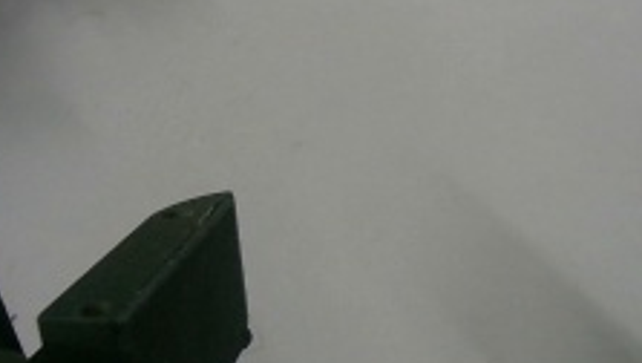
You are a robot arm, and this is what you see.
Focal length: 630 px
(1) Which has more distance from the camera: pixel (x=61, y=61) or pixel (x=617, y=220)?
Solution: pixel (x=61, y=61)
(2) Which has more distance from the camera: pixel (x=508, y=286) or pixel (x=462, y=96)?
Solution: pixel (x=462, y=96)
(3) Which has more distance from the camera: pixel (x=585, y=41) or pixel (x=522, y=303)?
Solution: pixel (x=585, y=41)
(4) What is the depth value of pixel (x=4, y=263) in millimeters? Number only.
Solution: 230
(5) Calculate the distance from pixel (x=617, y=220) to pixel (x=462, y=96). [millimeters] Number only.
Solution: 63
